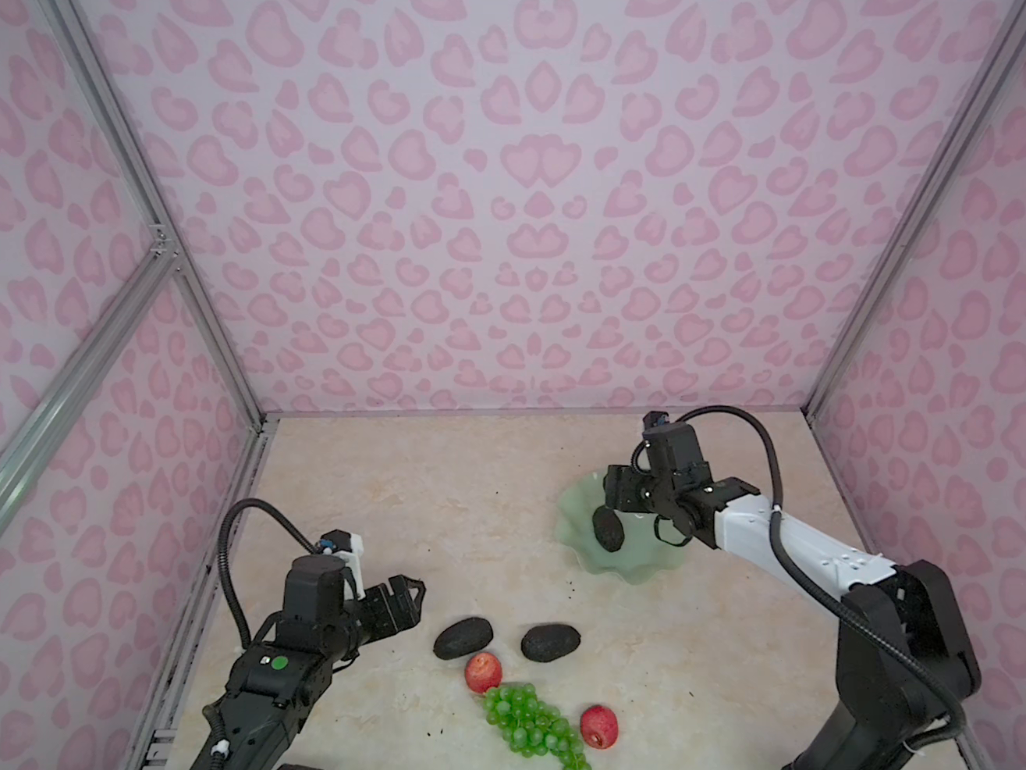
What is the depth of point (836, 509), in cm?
107.4
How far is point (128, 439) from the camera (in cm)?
88.6
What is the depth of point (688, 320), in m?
1.101
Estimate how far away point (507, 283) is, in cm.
104.4
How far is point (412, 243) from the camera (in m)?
0.984
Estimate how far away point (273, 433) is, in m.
1.211
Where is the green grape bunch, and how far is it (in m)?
(532, 728), 0.794 m
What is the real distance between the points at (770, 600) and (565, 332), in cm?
59.7
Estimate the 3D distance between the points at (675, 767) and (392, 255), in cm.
90.6
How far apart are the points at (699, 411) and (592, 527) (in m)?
0.321
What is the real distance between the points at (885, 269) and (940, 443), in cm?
30.9
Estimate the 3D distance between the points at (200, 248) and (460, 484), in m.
0.603
